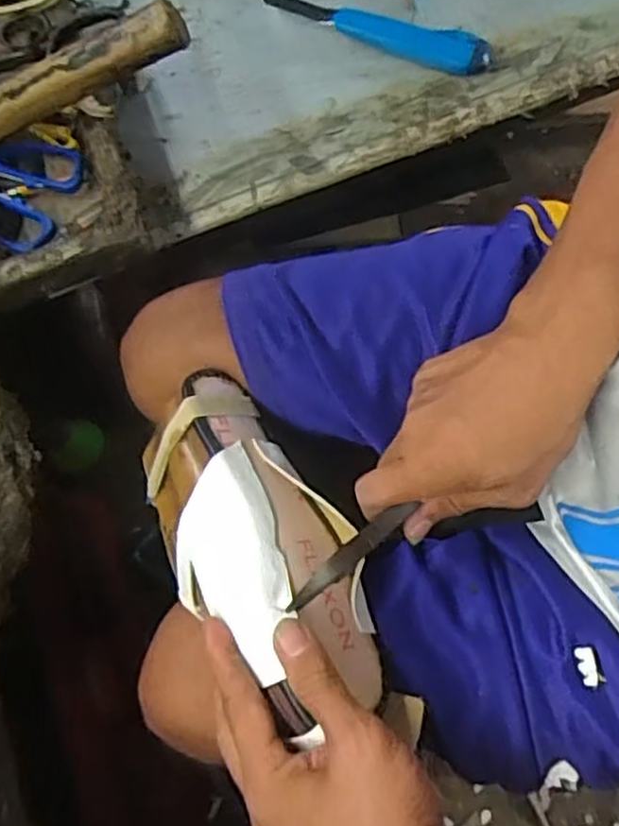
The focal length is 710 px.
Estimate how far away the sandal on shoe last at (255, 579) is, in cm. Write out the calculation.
Endpoints: (163, 428), (380, 709)
True size ~ 22.1 cm
Size in the image = sqrt((380 - 163)**2 + (709 - 428)**2) = 355 px
Distance from the camera = focal length * true size / size in the image = 710 * 22.1 / 355 = 44.2 cm
